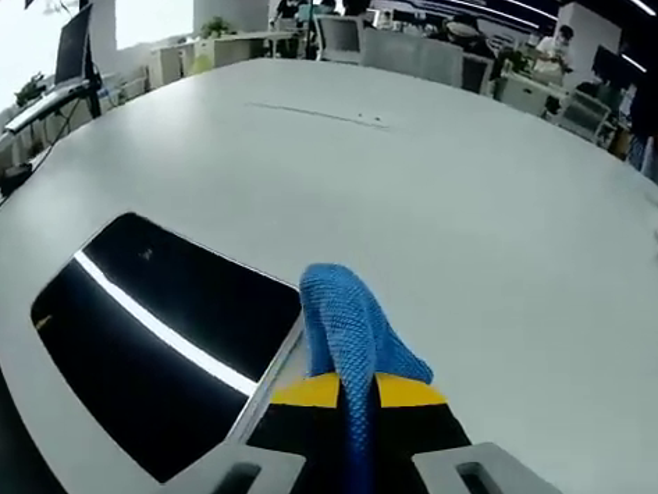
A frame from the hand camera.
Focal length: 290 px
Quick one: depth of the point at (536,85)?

It's 186.1 centimeters away.

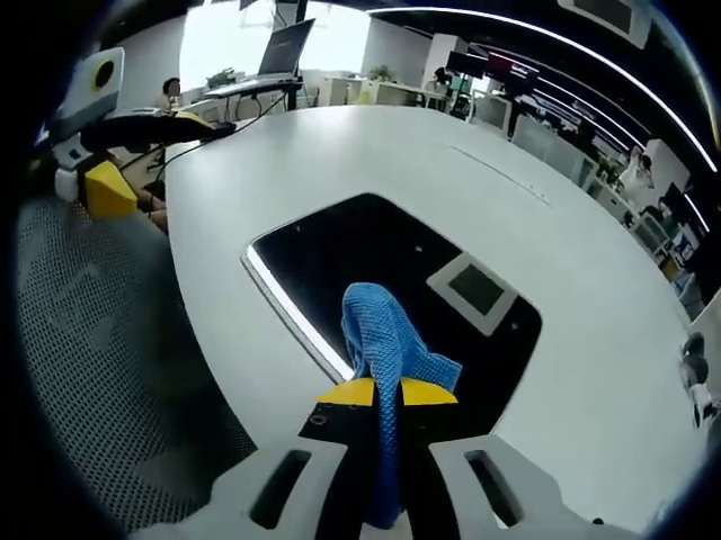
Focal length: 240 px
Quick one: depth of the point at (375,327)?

It's 11.2 centimeters away.

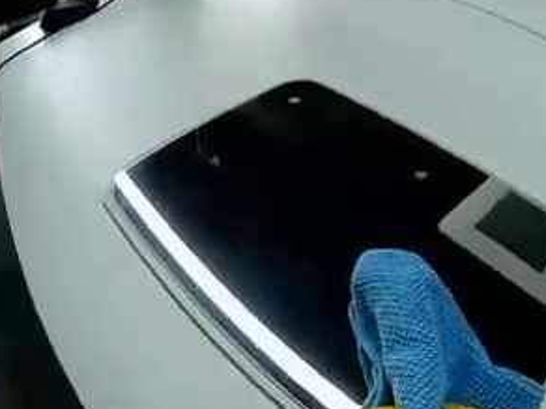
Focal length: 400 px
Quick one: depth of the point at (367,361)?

It's 12.7 centimeters away.

